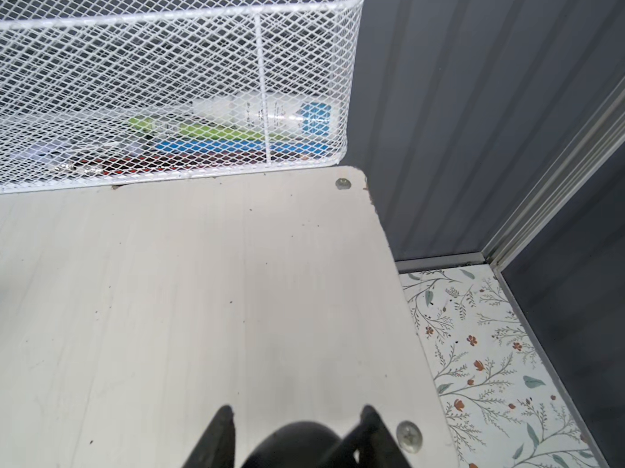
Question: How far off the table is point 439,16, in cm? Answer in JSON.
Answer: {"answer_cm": 4.6}

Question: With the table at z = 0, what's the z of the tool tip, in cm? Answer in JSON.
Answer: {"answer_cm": 5.7}

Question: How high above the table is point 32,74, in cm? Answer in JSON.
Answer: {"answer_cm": 7.5}

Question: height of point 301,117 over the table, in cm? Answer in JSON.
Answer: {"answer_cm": 2.3}

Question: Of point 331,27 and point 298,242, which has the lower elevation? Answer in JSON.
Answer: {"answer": "point 298,242"}

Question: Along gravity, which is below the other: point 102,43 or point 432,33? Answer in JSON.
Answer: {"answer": "point 432,33"}

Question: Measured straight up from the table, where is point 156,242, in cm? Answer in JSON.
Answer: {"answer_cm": 0.0}

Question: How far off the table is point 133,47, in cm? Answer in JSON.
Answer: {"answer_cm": 8.6}

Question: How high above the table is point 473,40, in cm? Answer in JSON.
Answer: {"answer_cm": 2.4}

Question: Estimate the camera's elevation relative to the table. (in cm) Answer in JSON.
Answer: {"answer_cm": 16.3}

